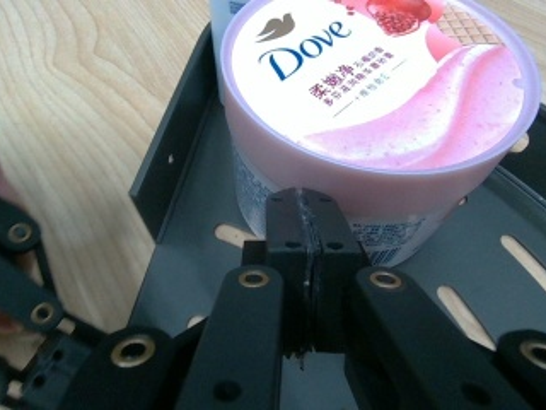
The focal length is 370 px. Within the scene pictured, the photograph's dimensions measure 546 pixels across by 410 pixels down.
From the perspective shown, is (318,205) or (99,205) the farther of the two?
(99,205)

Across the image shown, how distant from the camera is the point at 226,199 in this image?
0.169 m

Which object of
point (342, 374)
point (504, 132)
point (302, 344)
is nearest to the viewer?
point (302, 344)

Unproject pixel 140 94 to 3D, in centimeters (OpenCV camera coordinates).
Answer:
(-7.5, -6.3, 20.8)

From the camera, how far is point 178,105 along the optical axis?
0.489ft

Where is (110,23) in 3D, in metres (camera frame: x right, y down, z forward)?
(-0.110, -0.123, 0.245)

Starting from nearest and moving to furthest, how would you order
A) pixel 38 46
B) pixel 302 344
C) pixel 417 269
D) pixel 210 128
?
pixel 302 344 → pixel 417 269 → pixel 210 128 → pixel 38 46

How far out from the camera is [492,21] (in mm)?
127

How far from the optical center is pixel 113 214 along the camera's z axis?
0.165 metres

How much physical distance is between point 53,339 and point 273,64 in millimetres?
95

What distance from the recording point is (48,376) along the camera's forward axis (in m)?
0.094

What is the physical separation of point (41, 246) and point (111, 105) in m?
0.123

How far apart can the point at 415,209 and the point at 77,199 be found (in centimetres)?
14.5

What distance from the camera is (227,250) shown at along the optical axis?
0.155 metres

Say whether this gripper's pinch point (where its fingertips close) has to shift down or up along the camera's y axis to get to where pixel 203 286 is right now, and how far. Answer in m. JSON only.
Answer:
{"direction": "down", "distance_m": 0.026}

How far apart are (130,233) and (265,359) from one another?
126 mm

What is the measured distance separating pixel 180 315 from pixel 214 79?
11.8cm

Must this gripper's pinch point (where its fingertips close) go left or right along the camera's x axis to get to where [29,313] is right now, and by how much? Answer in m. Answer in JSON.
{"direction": "left", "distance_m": 0.069}

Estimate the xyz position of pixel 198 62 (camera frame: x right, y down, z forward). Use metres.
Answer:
(-0.033, -0.064, 0.165)

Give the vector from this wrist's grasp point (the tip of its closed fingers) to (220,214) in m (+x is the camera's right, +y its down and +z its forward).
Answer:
(-0.028, -0.002, 0.052)

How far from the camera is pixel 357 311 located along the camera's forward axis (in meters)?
0.069

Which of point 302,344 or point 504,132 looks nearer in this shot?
point 302,344

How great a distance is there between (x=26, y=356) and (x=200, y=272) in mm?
70

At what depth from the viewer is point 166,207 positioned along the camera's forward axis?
158 mm

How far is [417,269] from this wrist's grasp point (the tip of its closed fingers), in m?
0.070

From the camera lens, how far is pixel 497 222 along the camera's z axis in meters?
0.166
